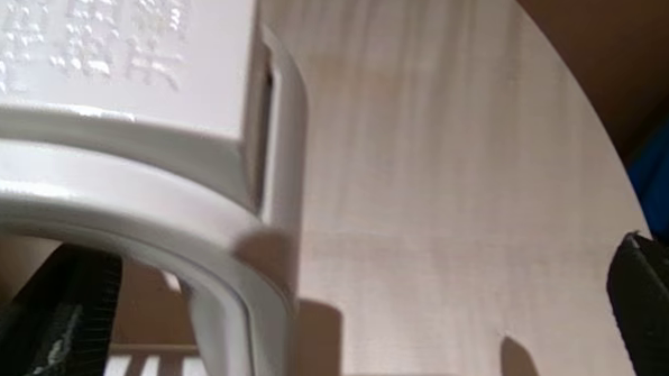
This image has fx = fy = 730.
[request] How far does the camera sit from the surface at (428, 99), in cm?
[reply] 29 cm
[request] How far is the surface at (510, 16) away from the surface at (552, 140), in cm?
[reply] 6 cm
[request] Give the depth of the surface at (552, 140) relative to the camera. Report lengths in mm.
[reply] 282 mm
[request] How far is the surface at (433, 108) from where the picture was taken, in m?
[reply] 0.29 m
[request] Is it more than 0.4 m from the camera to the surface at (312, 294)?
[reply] no
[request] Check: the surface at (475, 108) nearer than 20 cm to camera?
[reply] no
